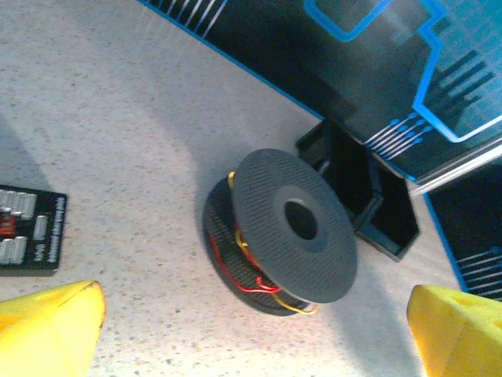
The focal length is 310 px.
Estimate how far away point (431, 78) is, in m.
0.67
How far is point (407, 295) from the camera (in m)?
0.56
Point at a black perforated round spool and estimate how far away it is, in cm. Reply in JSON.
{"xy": [314, 269], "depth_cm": 33.5}
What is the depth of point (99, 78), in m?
0.37
